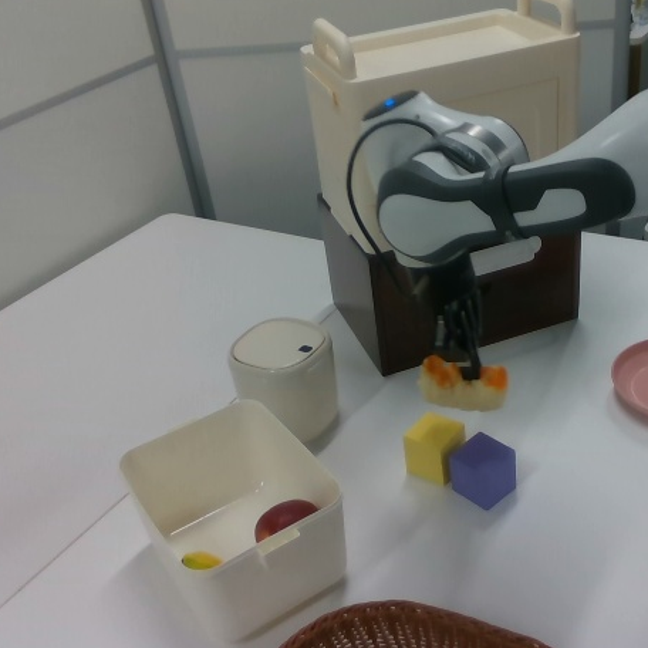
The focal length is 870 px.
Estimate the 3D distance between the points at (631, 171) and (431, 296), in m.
0.340
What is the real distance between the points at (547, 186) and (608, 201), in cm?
5.2
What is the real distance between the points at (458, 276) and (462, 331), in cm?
8.1
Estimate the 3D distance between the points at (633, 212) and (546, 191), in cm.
7.4
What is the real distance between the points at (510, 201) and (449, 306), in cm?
27.1
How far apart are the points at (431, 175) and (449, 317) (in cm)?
24.2
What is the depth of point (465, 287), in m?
0.984
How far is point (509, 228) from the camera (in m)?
0.761
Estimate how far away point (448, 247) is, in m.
0.807
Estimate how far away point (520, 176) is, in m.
0.732
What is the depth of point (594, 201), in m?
0.709
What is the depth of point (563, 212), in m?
0.727
